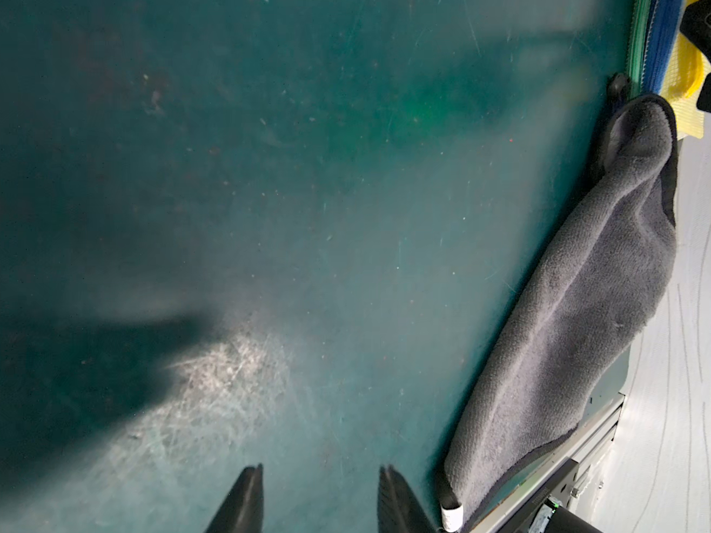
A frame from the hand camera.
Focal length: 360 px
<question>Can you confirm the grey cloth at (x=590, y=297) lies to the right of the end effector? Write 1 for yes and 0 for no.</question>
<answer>1</answer>
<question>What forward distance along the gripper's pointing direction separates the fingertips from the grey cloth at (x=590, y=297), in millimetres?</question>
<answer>Approx. 177 mm.</answer>
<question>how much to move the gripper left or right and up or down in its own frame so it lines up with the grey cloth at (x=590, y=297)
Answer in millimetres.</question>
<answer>Right: 197 mm and down: 39 mm.</answer>
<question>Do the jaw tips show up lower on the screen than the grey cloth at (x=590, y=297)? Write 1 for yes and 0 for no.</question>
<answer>1.</answer>
